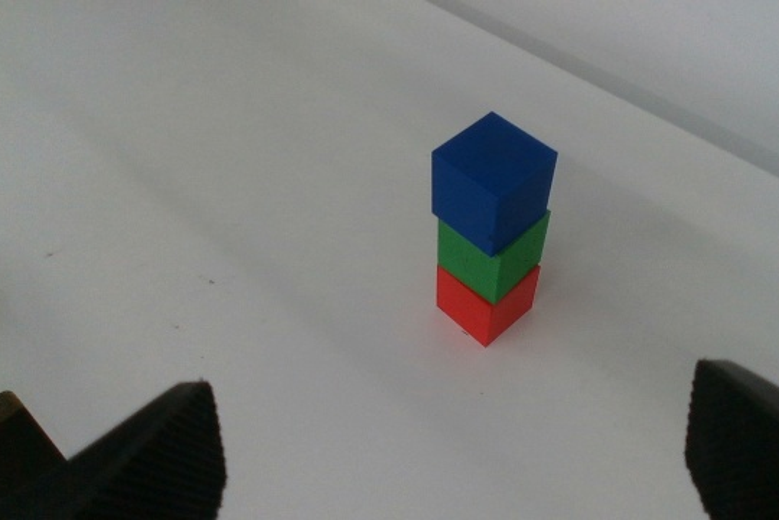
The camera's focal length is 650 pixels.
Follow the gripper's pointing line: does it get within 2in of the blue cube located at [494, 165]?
yes
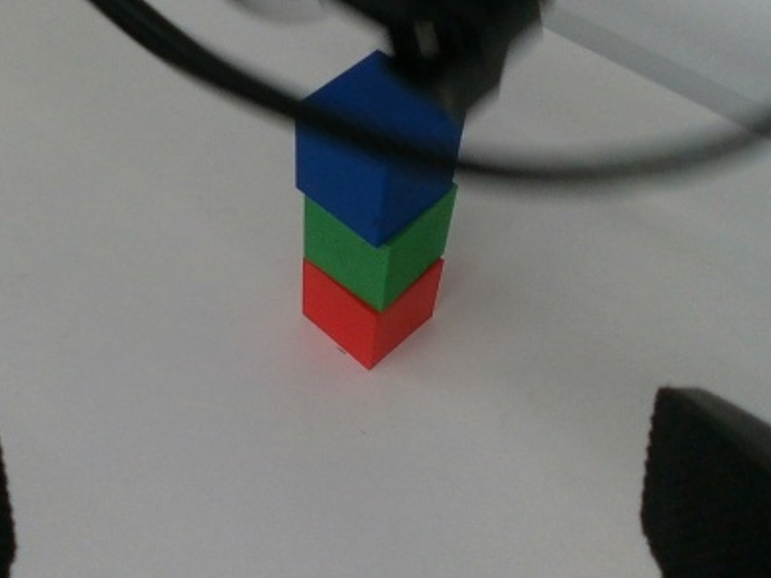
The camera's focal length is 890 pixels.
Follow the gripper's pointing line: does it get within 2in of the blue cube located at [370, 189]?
yes
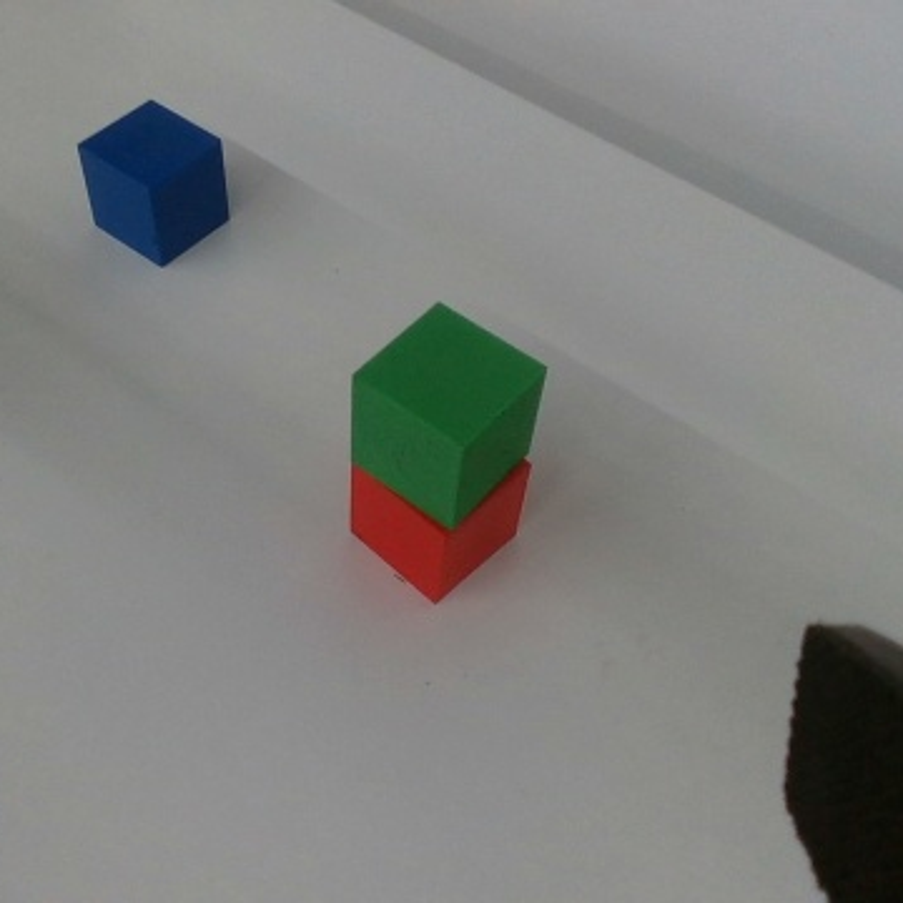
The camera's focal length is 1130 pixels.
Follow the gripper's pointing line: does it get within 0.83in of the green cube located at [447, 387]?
no
